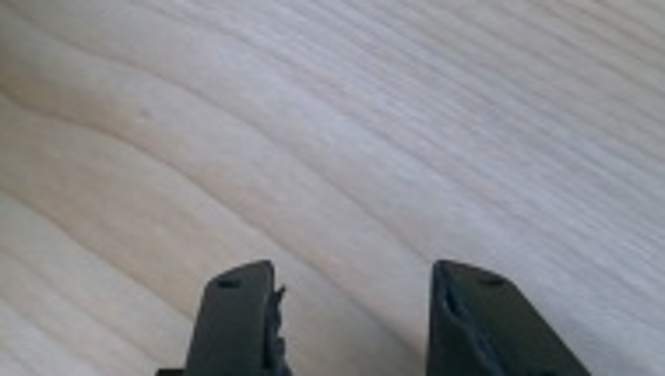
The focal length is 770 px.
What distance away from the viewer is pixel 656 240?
12.3 cm

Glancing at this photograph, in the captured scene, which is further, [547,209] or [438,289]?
[547,209]

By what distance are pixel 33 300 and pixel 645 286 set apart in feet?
0.323

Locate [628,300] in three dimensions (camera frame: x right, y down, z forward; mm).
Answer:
(45, 18, 119)

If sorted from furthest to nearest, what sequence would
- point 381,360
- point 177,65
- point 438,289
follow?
point 177,65, point 381,360, point 438,289

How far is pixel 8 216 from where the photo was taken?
13.0cm

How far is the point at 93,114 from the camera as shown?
0.137 meters

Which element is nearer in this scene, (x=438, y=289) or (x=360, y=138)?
(x=438, y=289)

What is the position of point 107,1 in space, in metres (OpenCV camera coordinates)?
(-0.043, -0.035, 0.146)

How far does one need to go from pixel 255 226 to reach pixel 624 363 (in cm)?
6.1

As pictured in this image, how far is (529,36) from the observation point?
13.8cm

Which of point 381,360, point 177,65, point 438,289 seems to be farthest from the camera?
point 177,65

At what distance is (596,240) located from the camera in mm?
123

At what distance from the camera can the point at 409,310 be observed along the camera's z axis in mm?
120

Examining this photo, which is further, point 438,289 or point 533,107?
point 533,107

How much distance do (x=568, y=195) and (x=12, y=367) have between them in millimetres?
95

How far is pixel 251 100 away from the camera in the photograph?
5.36 inches

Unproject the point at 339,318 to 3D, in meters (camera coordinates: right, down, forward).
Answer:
(0.001, 0.021, 0.120)

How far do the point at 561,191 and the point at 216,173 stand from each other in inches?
2.24

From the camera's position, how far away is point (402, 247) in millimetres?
124

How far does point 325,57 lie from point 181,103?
0.027 metres

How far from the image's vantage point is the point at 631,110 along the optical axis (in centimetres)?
13.2

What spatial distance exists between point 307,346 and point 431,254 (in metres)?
0.025
